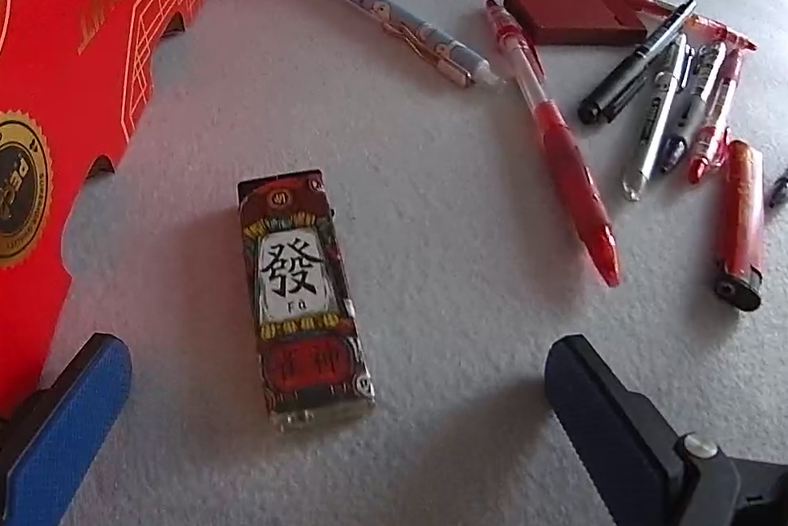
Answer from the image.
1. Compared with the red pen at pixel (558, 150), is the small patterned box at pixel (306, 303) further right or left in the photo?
Left.
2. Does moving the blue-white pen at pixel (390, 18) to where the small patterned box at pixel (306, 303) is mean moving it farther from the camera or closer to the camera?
Closer.
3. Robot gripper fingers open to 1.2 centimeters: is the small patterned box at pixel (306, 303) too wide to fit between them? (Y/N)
Y.
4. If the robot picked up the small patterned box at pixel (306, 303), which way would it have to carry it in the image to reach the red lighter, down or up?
Up.
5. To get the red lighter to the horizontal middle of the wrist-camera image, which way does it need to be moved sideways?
Left.
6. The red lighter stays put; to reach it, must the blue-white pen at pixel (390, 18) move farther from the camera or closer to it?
Closer.
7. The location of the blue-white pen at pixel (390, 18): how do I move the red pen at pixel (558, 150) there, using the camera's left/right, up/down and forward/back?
Left: 4.9 centimeters / up: 5.8 centimeters / forward: 4.4 centimeters.
